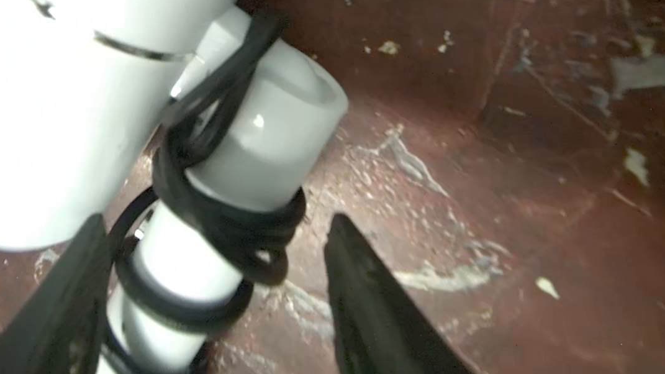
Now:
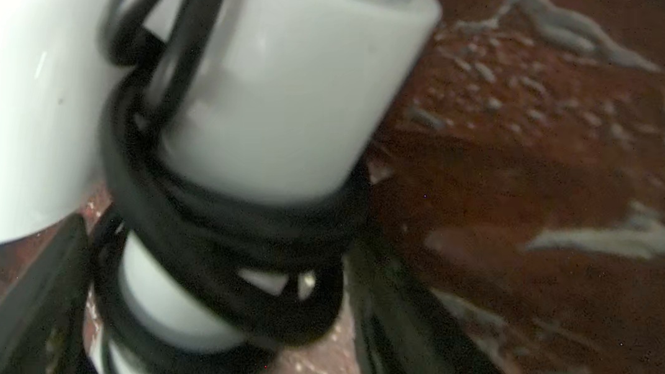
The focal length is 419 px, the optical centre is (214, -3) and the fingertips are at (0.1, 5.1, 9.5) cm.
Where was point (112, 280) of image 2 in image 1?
[128, 262]
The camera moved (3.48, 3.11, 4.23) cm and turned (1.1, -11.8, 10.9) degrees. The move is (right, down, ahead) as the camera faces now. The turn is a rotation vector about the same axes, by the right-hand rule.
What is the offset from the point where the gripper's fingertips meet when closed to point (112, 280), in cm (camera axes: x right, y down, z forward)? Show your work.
In image 1: (128, 262)
Lens distortion: small
Corrected for the turn = (128, 262) rotated by (-1.1, 11.8, -10.9) degrees = (267, 274)
Shift in x = 267 - 112 = 155 px
Pixels from centre = 267 - 214 = 53 px
Depth = (focal length * move right - pixels from centre * move ahead) / shift = (419 * 3.48 - 53 * 4.23) / 155 = (1458.12 - 224.19) / 155 = 1233.93 / 155 = 8.0 cm
Right of the camera: about -1.9 cm
Down from the camera: about 5.0 cm
From the fingertips = (right, down, depth) - fingertips = (-1.9, 5.0, 8.0) - (0.1, 5.1, 9.5) = (-2.0, -0.1, -1.5) cm
Between the fingers? maybe
